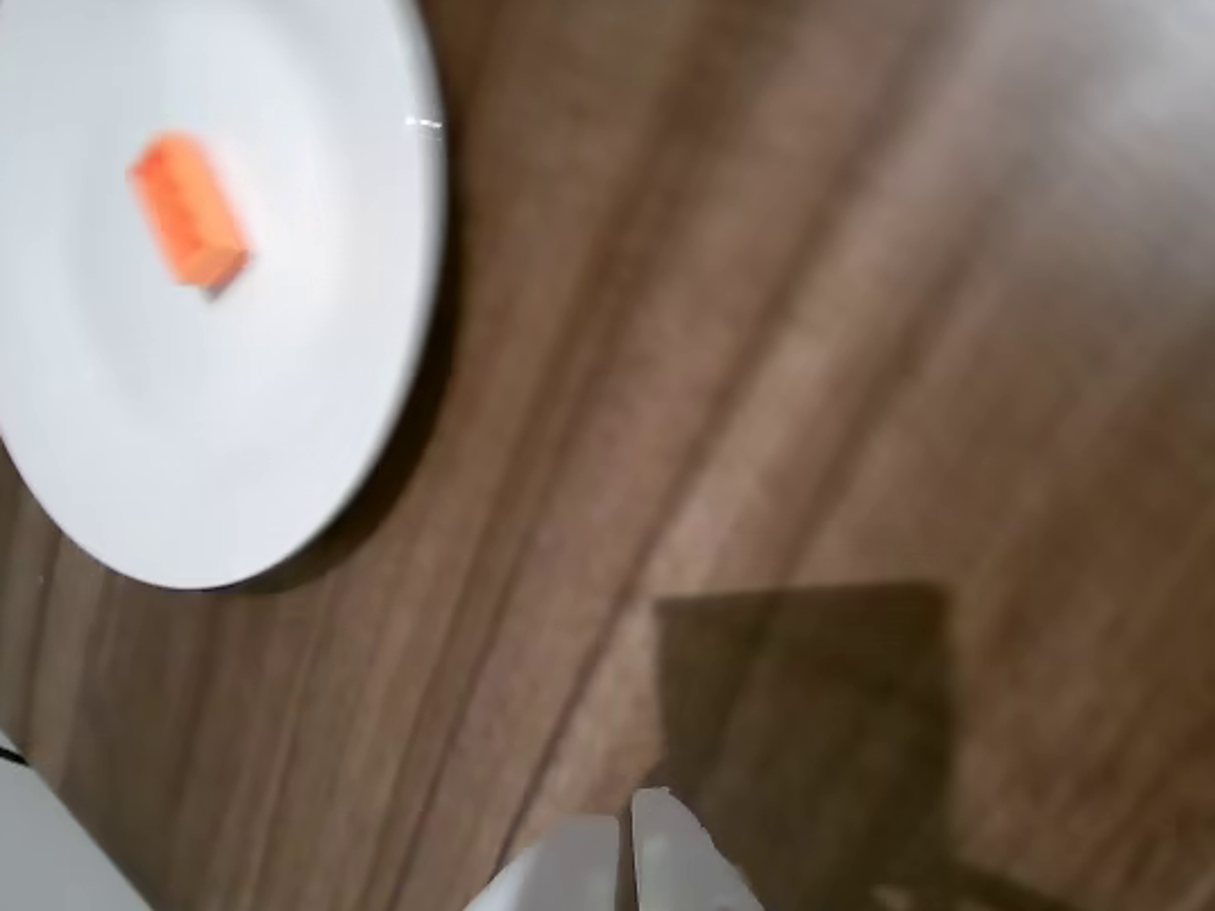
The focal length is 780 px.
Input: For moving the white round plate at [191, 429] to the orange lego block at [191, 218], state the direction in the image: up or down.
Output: Up
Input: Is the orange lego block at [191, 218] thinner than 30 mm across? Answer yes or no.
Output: Yes
